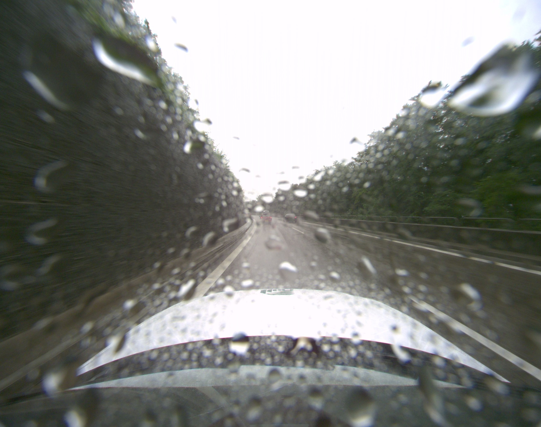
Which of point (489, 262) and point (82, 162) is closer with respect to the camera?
point (82, 162)

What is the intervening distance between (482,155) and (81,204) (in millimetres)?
24652

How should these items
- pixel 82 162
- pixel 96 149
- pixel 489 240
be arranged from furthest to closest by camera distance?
pixel 489 240 > pixel 96 149 > pixel 82 162

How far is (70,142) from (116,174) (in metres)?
1.01

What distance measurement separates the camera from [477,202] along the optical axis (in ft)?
44.8

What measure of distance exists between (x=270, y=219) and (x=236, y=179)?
7540mm

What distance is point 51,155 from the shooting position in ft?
10.8

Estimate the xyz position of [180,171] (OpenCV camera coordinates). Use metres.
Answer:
(-3.92, -1.70, 8.44)

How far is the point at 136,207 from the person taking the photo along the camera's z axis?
5066mm

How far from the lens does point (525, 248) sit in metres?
6.45

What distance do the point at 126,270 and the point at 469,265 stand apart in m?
8.70

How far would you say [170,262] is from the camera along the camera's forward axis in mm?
5765

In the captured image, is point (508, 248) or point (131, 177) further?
point (508, 248)

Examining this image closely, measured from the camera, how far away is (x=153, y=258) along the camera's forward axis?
5116 millimetres

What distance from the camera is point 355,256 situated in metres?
7.10

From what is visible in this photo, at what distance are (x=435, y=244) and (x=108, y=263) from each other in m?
11.6

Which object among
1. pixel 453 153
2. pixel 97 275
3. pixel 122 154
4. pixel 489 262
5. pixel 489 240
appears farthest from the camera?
pixel 453 153

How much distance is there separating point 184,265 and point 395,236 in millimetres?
11582

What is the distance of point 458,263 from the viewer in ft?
19.2

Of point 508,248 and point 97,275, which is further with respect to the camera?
point 508,248

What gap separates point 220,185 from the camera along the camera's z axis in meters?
16.2

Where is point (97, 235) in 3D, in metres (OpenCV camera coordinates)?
(-3.29, 0.43, 3.77)

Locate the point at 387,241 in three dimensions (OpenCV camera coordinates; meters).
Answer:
(6.01, 1.51, 10.75)
